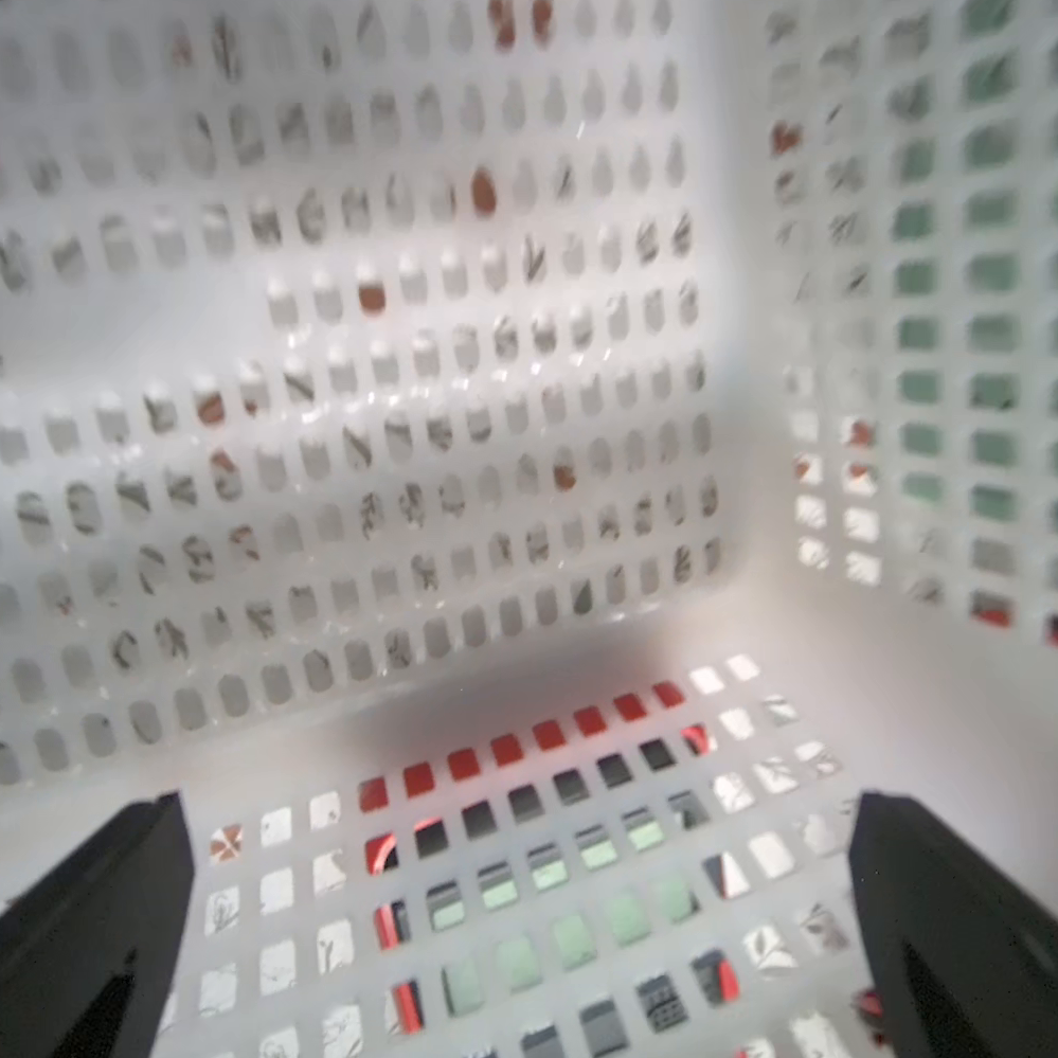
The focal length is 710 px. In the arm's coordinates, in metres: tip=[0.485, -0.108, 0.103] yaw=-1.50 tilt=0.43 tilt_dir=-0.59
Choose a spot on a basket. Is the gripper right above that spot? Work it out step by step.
Basket: pixel (515, 342)
Going straight down, the gripper lands at: (417, 607)
Offset right in the image ≈ 0.023 m
Offset up in the image ≈ 0.060 m
Image right, in the arm's axes = (cos(yaw), sin(yaw)) = (cos(-1.50), sin(-1.50)) = (0.071, -0.997)
Image up, in the arm's axes = (-sin(yaw), cos(yaw)) = (0.997, 0.071)
Move = offset right × image right + offset up × image up = 0.023 × (0.071, -0.997) + 0.060 × (0.997, 0.071) = (0.061, -0.019) m
Goal = tip + move = (0.485, -0.108) + (0.061, -0.019) = (0.546, -0.127) m
Length of the move = √(0.061² + (-0.019)²) = 0.064 m
Lined up (within 0.02 m)? 0.064 ≥ 0.02, so no
